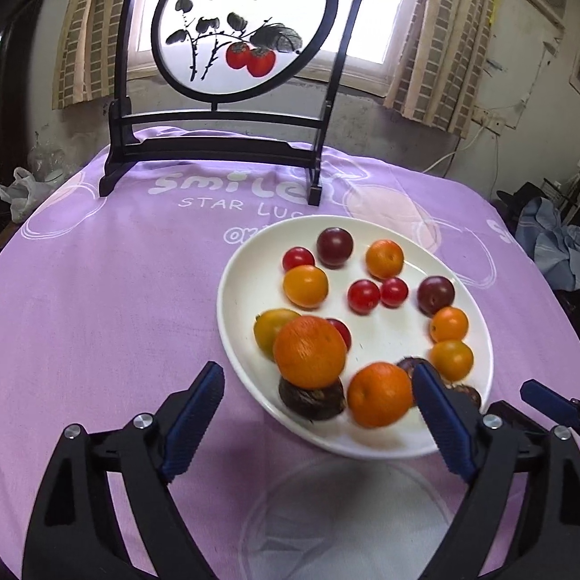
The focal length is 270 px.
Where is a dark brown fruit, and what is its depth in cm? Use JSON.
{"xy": [325, 403], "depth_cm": 15.9}
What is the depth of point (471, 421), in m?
0.071
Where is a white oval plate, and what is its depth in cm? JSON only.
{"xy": [387, 335], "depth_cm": 24.4}
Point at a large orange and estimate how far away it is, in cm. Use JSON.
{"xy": [310, 349], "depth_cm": 15.1}
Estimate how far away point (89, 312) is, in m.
0.188
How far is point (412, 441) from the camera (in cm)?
16.5
